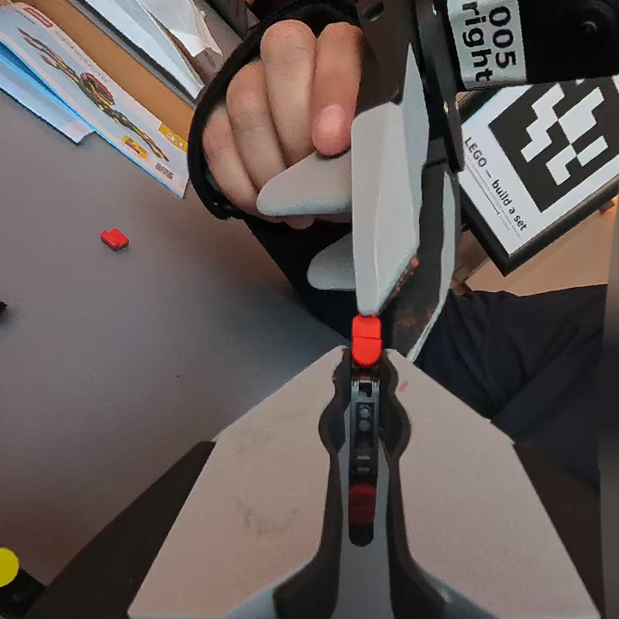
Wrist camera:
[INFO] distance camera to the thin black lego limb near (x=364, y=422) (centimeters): 13
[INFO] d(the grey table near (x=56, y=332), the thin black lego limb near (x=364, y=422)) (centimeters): 13
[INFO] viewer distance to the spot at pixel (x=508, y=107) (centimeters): 65
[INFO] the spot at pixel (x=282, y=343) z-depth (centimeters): 31
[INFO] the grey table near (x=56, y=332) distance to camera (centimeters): 19
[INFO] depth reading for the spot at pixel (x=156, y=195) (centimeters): 34
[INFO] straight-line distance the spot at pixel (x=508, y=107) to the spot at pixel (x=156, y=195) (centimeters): 51
